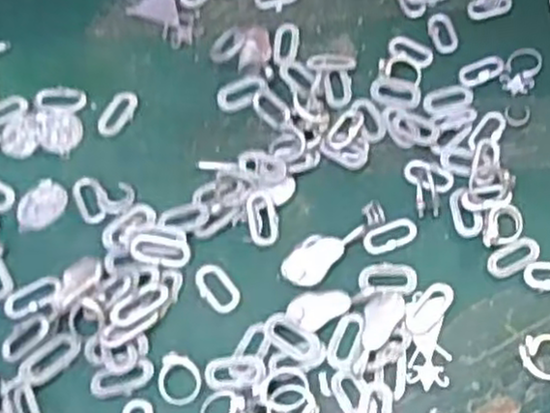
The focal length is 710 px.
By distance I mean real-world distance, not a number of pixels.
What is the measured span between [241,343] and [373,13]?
20.2 centimetres

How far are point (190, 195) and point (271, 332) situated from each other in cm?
8.7

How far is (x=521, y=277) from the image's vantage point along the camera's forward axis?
0.321 meters

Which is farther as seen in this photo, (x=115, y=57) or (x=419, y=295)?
(x=115, y=57)

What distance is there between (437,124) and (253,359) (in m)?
0.149

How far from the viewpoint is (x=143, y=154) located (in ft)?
1.323

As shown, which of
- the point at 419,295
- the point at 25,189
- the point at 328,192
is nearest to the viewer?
the point at 419,295

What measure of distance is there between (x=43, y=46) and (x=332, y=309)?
22.9 centimetres

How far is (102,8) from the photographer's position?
452mm

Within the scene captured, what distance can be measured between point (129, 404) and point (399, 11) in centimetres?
24.9

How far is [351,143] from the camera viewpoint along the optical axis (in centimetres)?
37.3

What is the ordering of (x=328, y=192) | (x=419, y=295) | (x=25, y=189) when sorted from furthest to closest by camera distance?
(x=25, y=189)
(x=328, y=192)
(x=419, y=295)

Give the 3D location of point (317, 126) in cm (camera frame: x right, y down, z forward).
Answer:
(2.4, -4.1, 37.8)

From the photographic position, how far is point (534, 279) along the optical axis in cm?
31.8

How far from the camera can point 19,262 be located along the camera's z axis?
0.388 m

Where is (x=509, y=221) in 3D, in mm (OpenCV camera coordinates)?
(114, 6, 334)

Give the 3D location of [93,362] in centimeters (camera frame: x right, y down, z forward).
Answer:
(-7.7, 7.1, 35.2)

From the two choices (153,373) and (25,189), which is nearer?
(153,373)

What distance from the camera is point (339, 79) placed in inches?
15.53

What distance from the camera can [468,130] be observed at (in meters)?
0.361

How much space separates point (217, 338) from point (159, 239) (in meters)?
0.059

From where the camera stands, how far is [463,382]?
30.6 cm
